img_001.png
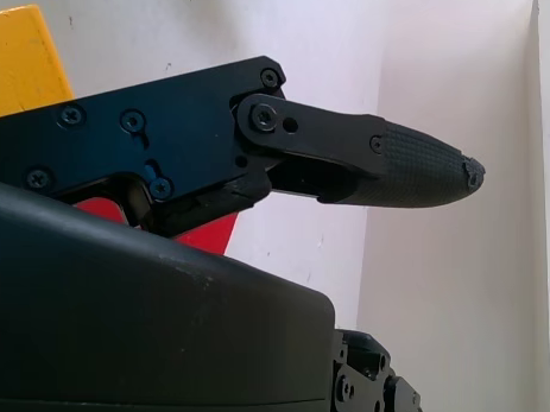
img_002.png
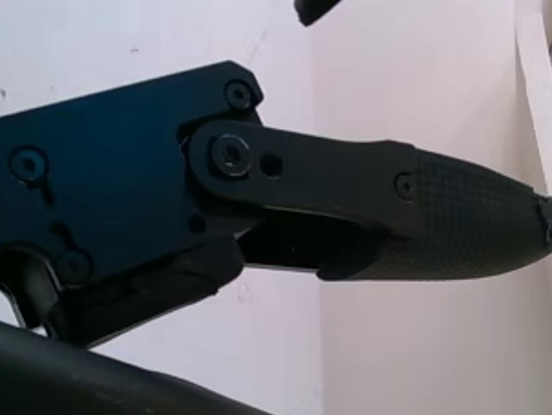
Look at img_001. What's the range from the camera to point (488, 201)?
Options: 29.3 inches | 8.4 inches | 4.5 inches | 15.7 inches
29.3 inches
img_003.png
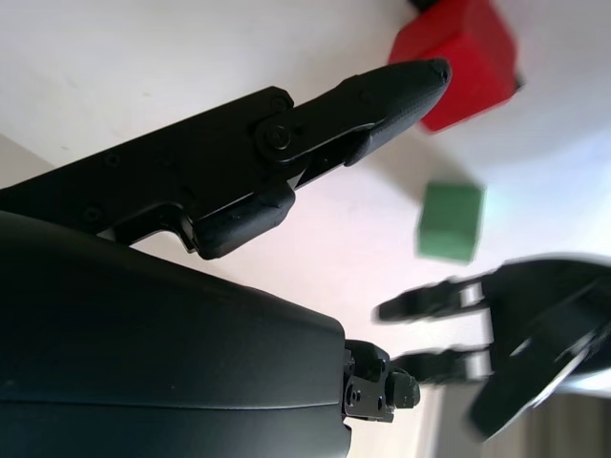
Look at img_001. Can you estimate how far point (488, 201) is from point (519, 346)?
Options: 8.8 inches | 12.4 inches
8.8 inches
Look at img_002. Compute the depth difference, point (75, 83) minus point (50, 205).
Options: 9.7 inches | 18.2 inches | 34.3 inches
9.7 inches
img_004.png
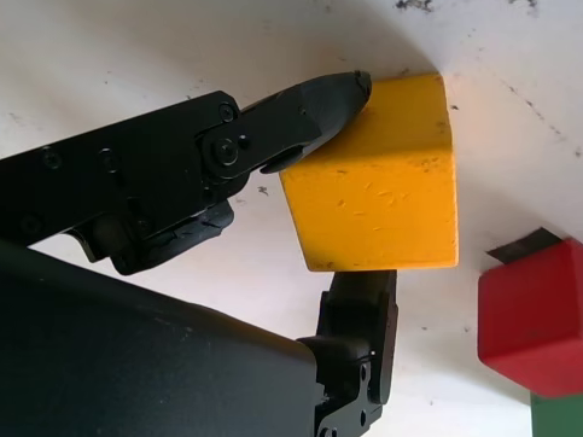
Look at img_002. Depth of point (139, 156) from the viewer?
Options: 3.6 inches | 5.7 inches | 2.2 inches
3.6 inches
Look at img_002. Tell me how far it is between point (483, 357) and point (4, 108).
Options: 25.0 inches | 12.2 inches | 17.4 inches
25.0 inches
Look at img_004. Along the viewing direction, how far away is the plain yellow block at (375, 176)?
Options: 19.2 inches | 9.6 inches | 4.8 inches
4.8 inches
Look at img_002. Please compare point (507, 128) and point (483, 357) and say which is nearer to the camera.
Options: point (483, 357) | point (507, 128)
point (483, 357)
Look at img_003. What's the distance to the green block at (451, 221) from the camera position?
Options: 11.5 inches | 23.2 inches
11.5 inches
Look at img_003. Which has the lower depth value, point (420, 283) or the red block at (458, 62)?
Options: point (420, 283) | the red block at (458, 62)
the red block at (458, 62)
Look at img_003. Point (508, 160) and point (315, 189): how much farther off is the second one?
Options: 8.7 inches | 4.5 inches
4.5 inches
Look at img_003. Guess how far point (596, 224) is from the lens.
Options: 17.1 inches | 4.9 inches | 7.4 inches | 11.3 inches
11.3 inches
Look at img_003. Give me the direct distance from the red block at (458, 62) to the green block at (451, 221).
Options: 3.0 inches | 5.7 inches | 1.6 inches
5.7 inches
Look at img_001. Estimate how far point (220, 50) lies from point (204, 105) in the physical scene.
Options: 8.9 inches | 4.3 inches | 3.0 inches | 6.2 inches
8.9 inches
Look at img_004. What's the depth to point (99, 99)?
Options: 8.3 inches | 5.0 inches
8.3 inches
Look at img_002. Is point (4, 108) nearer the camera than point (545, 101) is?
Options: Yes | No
Yes
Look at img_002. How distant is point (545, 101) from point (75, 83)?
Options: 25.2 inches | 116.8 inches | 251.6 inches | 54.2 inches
25.2 inches
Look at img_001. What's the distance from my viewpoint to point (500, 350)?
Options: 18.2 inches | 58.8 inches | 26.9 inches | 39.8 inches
26.9 inches
